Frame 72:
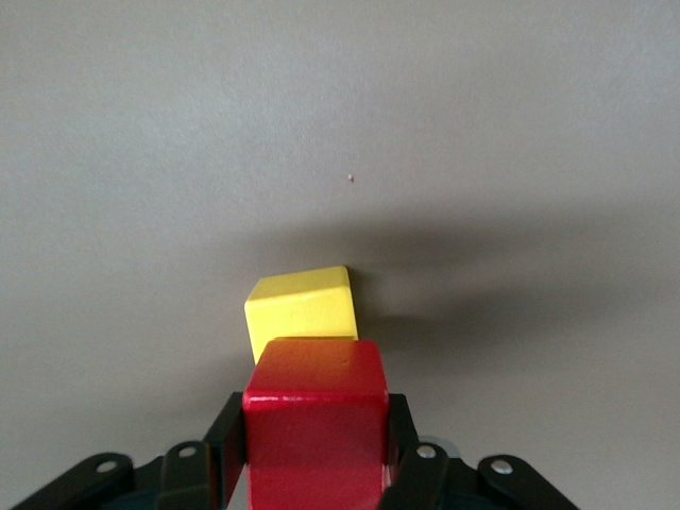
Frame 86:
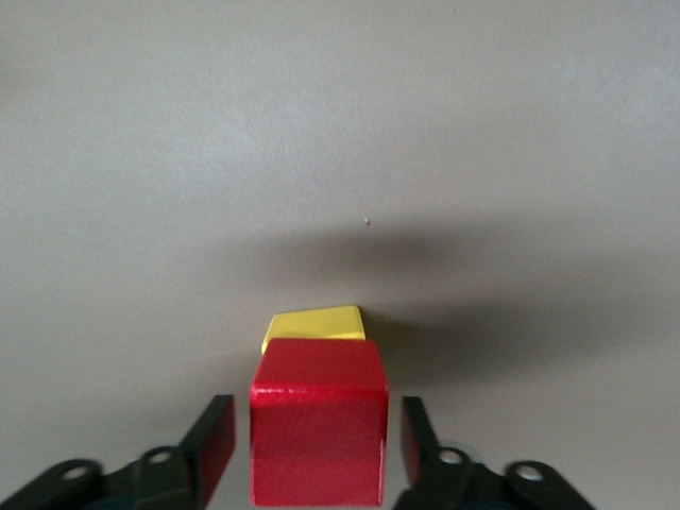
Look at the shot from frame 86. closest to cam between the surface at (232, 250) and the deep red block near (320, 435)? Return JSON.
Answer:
{"value": "deep red block near (320, 435)"}
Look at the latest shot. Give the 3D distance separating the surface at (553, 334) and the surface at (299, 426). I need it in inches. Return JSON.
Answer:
{"value_in": 7.1}
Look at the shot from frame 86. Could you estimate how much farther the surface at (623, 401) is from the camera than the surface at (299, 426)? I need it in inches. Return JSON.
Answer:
{"value_in": 4.5}
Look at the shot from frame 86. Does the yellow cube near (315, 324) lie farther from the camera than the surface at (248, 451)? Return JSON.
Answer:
{"value": false}
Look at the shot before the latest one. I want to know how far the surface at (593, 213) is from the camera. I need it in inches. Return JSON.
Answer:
{"value_in": 9.2}
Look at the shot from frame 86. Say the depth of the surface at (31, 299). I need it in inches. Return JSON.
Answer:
{"value_in": 9.2}
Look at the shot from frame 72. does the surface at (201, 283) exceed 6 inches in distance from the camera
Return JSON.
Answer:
{"value": true}
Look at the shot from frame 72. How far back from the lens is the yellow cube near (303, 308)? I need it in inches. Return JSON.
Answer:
{"value_in": 7.4}
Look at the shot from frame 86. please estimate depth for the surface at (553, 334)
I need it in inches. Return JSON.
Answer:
{"value_in": 9.9}
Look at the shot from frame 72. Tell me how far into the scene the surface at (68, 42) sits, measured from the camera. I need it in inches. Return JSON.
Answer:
{"value_in": 8.1}
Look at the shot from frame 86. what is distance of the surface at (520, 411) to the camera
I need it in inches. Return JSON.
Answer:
{"value_in": 10.2}
